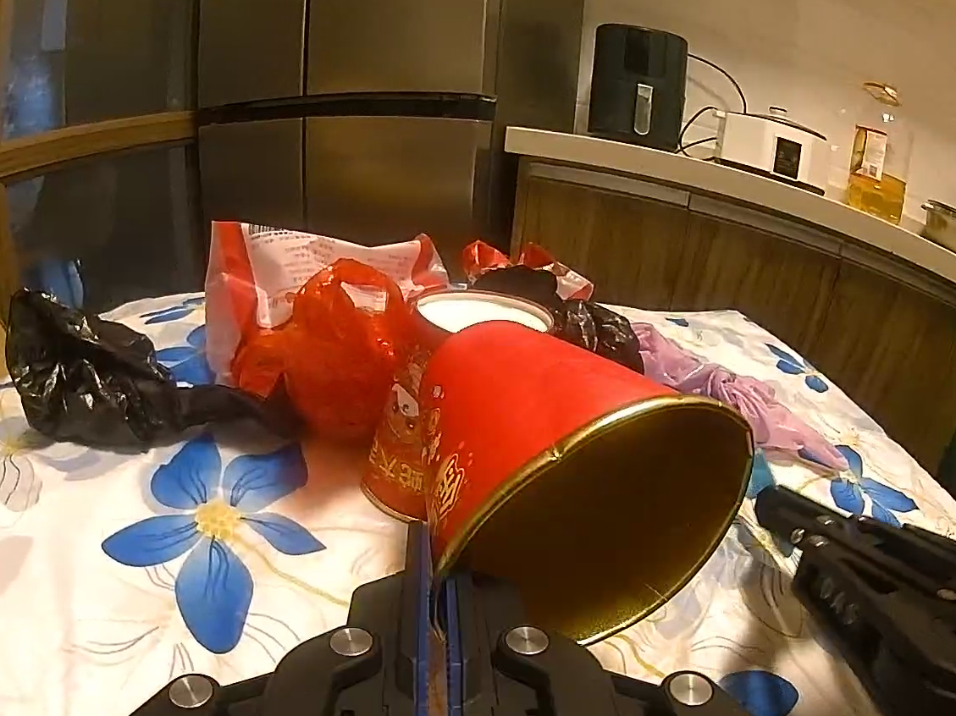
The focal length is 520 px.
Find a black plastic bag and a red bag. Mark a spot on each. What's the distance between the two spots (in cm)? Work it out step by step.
Black plastic bag: at (588, 326), depth ≈ 22.0 cm
Red bag: at (339, 349), depth ≈ 19.4 cm
Gap in the image plane ≈ 10.4 cm
Depth gap = 22.0 − 19.4 = 2.6 cm
Total distance = √(gap in the image plane² + depth gap²) = √(10.4² + 2.6²) = 10.7 cm
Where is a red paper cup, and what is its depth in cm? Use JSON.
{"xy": [574, 479], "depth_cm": 14.7}
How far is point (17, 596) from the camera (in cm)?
13.8
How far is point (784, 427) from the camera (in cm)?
25.4
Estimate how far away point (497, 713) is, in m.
0.068
